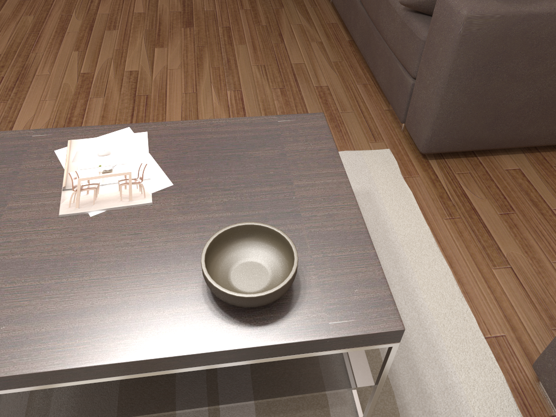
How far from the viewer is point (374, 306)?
1.10m

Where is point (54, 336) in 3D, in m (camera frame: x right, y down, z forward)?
(-0.47, 0.27, 1.02)

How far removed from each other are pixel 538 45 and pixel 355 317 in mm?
1562

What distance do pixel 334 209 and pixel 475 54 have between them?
111 cm

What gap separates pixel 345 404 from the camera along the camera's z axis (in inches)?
58.6

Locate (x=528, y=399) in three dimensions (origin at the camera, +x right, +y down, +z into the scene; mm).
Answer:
(795, 607, 1530)

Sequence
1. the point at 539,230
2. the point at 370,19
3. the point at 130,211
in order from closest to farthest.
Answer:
the point at 130,211 < the point at 539,230 < the point at 370,19

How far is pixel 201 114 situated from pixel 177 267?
160 cm

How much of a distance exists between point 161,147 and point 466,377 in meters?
1.23

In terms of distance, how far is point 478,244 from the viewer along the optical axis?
6.56ft

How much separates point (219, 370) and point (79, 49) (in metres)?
2.59

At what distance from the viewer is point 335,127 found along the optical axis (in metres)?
2.56

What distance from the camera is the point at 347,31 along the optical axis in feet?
11.2

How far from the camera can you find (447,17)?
1.94m

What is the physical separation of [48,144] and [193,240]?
0.62m

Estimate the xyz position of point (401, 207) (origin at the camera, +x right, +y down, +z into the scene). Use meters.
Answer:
(0.55, -0.01, 2.13)

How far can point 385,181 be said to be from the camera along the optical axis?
2.25m

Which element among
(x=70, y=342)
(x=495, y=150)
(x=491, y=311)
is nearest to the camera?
(x=70, y=342)

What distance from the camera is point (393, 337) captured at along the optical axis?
3.53ft

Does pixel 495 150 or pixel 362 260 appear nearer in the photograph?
pixel 362 260

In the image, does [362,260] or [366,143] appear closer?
[362,260]

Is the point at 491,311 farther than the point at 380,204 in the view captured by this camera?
No

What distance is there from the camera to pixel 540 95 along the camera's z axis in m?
2.16
